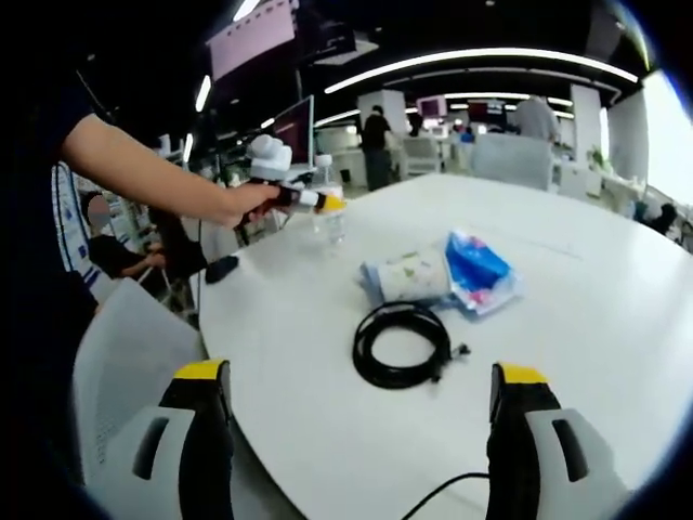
Operator: Is it point <251, 274> or point <326, 330> that's farther from the camera?
Robot: point <251, 274>
Operator: Point <482, 315> vs point <357, 286>: is the first one nearer the camera?
Robot: yes
Operator: Give an estimate of the distance between point <482, 315> and point <326, 330>. I need it in mm. Digits only.
Robot: 204
Operator: Please compare point <442, 446> and point <328, 297> and say which is nearer to the camera.
Robot: point <442, 446>
Operator: I need the actual distance from point <442, 446> to point <251, 274>, not the on-screen one. I need it in mm. Digits only.
Robot: 449
Operator: I want to know how far point <394, 363> is from the camera. I need it in mm. Digits only.
Robot: 229
